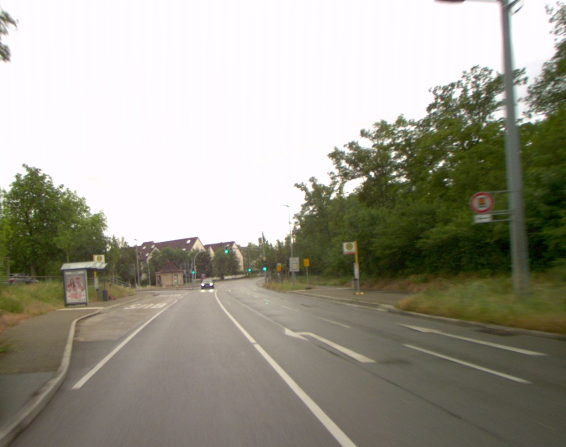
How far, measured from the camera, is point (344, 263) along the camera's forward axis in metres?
45.9

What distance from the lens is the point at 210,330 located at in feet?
40.3

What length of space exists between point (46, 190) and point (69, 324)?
23.0 meters

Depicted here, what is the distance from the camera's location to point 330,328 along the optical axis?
1248cm

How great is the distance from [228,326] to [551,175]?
1530 cm

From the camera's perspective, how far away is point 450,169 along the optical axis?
30.5 m

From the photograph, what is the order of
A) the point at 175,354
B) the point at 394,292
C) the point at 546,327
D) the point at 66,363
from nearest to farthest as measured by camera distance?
1. the point at 66,363
2. the point at 175,354
3. the point at 546,327
4. the point at 394,292

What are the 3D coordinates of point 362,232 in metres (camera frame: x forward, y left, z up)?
(32.97, -5.52, -0.88)

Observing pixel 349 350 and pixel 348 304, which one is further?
pixel 348 304

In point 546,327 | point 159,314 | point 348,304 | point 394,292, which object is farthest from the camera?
point 394,292

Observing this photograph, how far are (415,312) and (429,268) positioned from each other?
1493cm

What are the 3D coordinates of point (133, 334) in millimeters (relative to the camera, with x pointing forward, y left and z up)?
(11454, 4658, -3399)

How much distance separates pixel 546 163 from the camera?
70.9ft

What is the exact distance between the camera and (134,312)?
63.2 feet

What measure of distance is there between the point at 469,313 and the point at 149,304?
18.7 metres

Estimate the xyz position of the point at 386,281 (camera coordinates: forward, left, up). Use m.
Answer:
(30.98, -6.95, -4.34)

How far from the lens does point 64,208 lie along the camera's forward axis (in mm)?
33068

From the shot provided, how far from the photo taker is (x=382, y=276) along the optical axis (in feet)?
113

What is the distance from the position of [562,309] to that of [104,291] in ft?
96.1

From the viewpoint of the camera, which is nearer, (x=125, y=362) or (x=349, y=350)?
(x=125, y=362)

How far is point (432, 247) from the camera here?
2829 centimetres

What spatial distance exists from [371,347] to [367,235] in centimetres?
2448

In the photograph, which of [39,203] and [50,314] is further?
[39,203]
